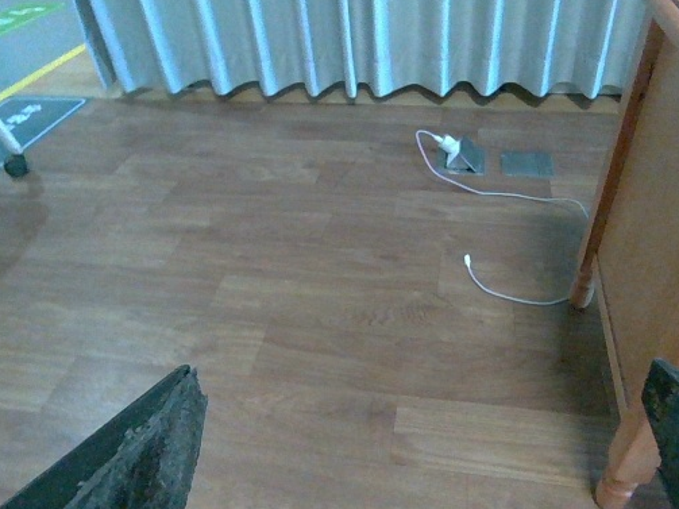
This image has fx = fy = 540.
The point at column 628, row 164 and the point at column 548, row 182: which is further from the camera?
=> the point at column 548, row 182
Tell which is farther away: the point at column 568, row 440 or the point at column 578, row 116.
=> the point at column 578, row 116
How far away does the point at column 525, row 505 sit from the point where this was shot? Roughly is fine.
=> 66 cm
How far is the point at column 489, row 496 from me, looking through this camera? Roughly is fine.
=> 68 cm
At what distance from the camera does the point at column 456, row 485 appear? Roughly is fine.
=> 69 cm
what's the real distance the point at column 525, row 505 to the point at column 568, row 440
Roughly is fine.
=> 12 cm
